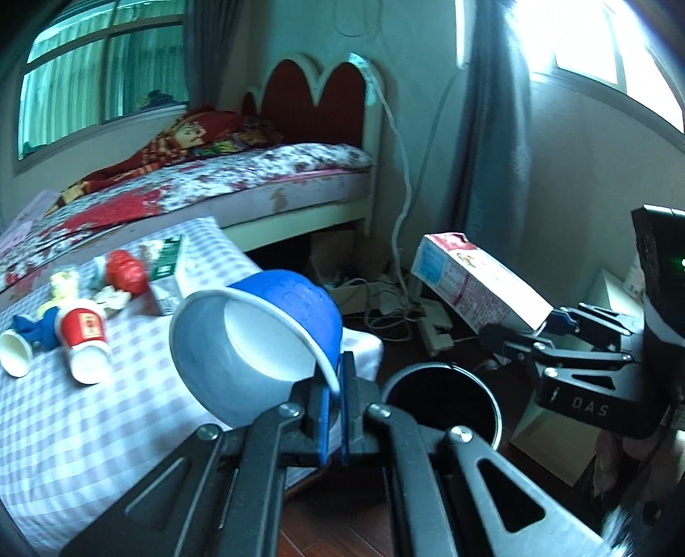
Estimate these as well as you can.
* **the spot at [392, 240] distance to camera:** 105 centimeters
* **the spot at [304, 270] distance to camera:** 109 centimeters
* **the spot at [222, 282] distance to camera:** 33 centimeters
